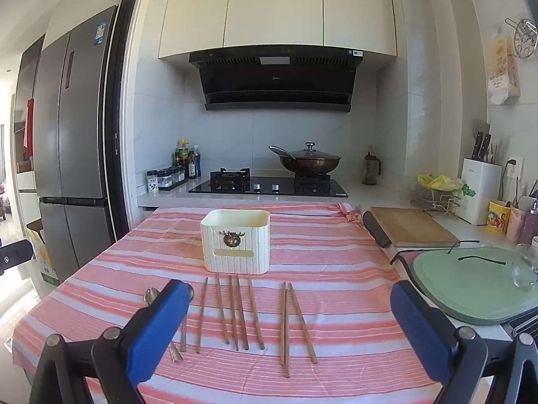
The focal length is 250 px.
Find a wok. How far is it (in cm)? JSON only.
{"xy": [309, 161], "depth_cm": 113.3}
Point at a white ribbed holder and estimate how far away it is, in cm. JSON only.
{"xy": [236, 237], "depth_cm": 54.4}
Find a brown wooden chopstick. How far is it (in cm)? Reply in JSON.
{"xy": [307, 336], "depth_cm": 38.4}
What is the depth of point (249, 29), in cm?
96.9
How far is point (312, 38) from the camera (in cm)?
98.0
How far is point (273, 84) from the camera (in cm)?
125.7
